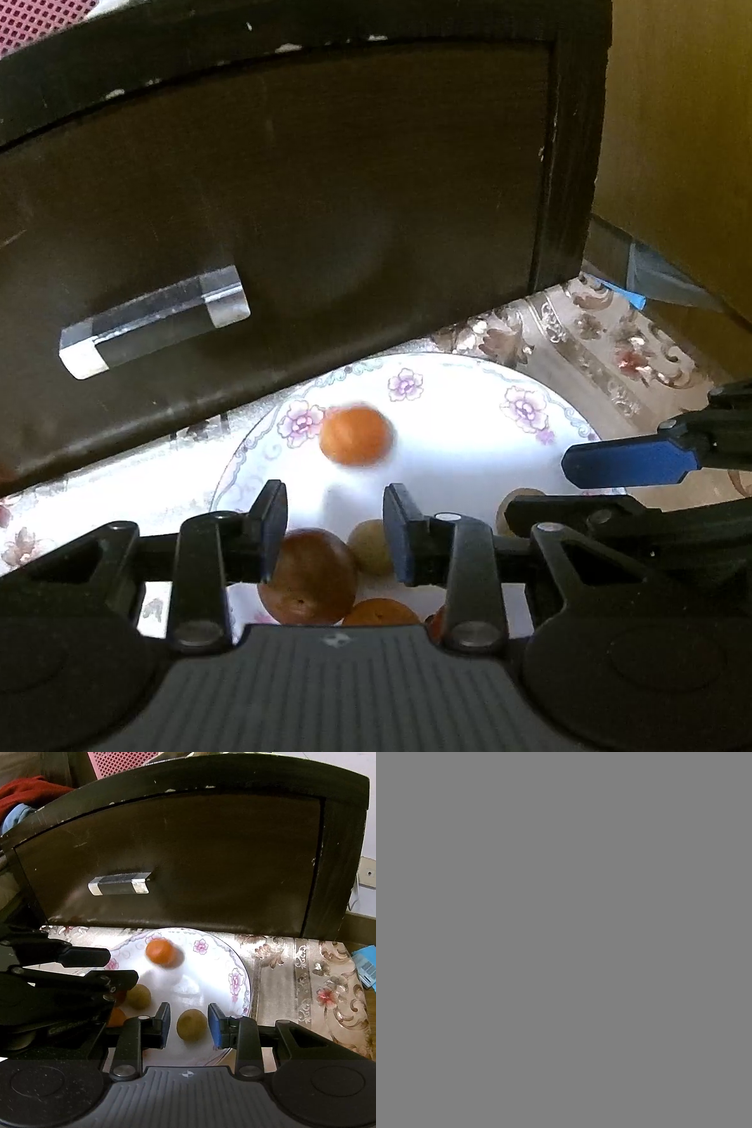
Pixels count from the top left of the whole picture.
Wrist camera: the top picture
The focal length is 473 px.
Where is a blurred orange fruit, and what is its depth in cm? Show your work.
Position in the image: (355, 435)
Edges: (319, 435), (394, 435)
Size in pixels = 394 - 319 = 75 px
Actual size ~ 3.8 cm
Distance = focal length * actual size / size in pixels = 473 * 3.8 / 75 = 24.0 cm
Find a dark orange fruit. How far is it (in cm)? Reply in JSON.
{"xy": [310, 574], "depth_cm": 16.3}
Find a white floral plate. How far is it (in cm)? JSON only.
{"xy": [465, 445], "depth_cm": 22.9}
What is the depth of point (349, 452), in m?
0.22
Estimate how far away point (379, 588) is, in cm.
18.4
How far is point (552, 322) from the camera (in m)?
0.28
